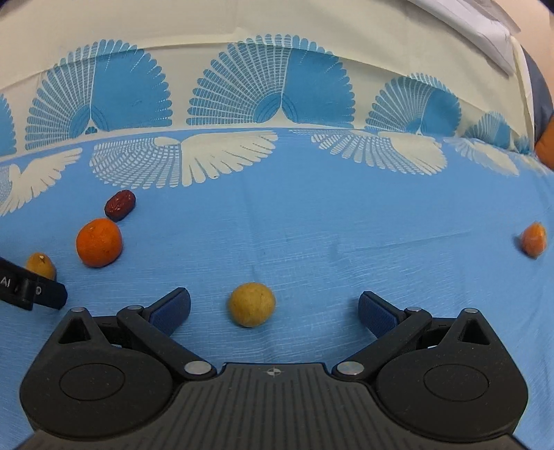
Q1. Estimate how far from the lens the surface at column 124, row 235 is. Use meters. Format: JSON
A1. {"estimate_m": 0.179}

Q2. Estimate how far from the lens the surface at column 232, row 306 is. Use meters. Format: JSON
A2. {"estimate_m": 0.132}

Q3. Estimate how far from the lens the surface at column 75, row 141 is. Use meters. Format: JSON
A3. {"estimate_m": 0.295}

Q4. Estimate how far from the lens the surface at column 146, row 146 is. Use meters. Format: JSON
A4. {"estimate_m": 0.306}

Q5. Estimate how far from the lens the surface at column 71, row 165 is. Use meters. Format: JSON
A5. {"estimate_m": 0.271}

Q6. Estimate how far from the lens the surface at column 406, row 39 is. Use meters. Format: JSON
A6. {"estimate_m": 0.337}

